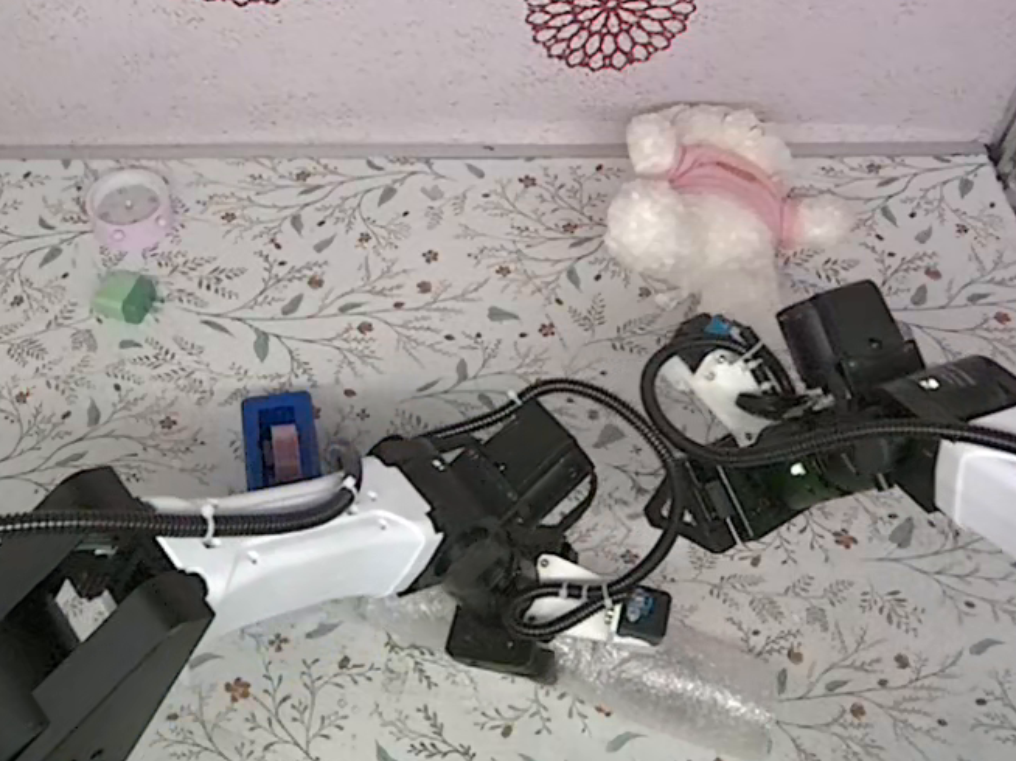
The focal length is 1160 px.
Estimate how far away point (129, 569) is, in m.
0.52
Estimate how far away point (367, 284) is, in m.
1.13
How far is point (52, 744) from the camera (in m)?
0.47
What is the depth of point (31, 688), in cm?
47.6
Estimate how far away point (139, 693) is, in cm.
47.7
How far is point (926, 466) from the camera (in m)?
0.60
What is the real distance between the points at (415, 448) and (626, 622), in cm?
18.7
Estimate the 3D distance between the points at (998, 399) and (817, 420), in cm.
12.4
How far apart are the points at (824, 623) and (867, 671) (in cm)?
4.5
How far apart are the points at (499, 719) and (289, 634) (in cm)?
17.4
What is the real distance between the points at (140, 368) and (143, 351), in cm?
2.0
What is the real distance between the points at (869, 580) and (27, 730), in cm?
70.5
